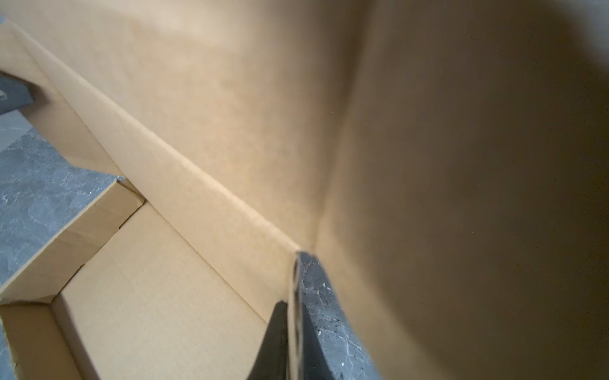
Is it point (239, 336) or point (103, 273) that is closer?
point (239, 336)

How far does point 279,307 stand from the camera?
8.2 cm

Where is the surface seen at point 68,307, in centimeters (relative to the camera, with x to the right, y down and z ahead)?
(-26.8, 13.3, 25.7)

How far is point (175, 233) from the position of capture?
10.94 inches

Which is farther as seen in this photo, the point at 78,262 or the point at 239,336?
the point at 78,262

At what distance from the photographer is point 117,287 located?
0.259m

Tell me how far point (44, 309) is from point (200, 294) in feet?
0.634

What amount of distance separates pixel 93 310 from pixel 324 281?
10.68 inches

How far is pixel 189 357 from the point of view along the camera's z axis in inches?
8.66

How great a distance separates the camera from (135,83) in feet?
0.212

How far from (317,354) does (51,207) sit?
1.579 ft

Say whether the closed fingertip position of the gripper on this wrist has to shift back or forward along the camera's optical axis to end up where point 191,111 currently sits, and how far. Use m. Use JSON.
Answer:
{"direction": "back", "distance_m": 0.039}

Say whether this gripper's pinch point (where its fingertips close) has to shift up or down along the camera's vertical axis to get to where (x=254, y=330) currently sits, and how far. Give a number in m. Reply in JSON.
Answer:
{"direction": "down", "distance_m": 0.086}

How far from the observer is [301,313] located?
0.077m

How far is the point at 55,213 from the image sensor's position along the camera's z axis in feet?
1.095

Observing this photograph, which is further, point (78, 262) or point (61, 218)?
point (61, 218)

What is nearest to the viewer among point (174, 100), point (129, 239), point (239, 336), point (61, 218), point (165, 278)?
point (174, 100)

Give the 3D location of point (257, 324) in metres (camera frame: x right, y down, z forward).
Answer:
(-0.035, 0.132, 0.223)

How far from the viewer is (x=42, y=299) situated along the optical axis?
258 millimetres

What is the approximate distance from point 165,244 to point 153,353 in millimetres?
109

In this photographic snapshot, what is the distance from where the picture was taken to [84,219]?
26.0 cm

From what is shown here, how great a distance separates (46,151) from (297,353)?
587 millimetres

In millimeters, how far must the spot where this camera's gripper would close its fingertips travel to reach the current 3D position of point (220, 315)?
175

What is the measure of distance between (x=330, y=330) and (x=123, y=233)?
0.288 metres

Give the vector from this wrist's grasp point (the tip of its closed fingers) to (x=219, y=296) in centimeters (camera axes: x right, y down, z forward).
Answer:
(-7.8, 6.1, 14.6)

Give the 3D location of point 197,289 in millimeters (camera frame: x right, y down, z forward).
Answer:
(-107, 107, 246)

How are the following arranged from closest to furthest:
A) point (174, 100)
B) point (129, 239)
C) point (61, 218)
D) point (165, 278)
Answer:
point (174, 100) → point (165, 278) → point (129, 239) → point (61, 218)
